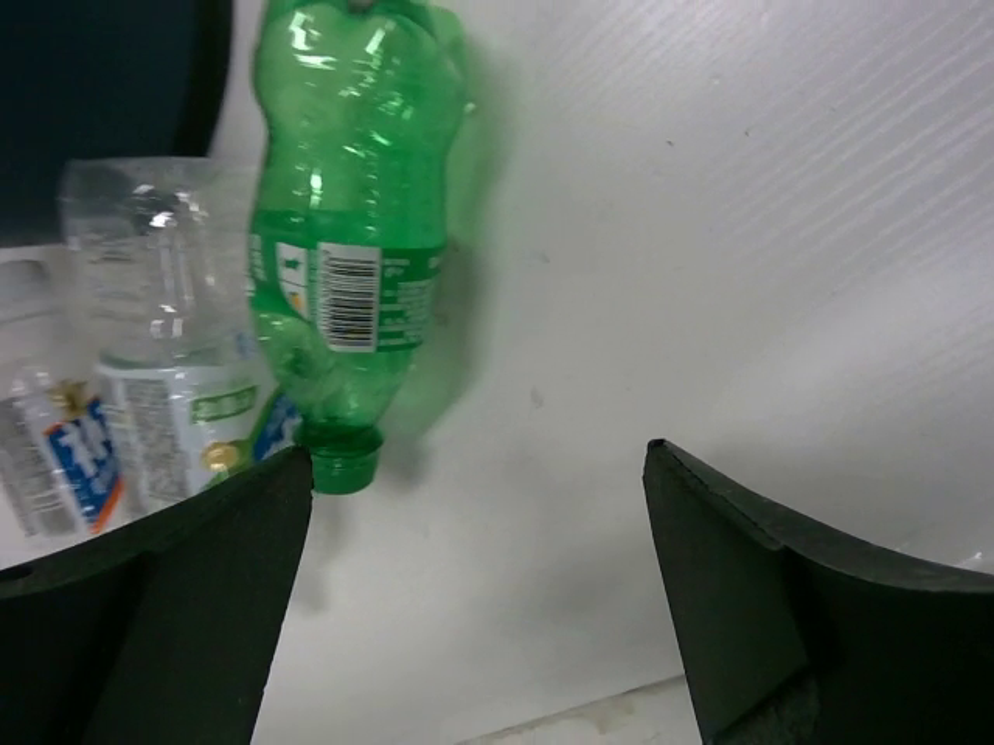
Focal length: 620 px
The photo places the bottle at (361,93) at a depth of 6.4 inches.
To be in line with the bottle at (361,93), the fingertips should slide 1.2 inches to the left.
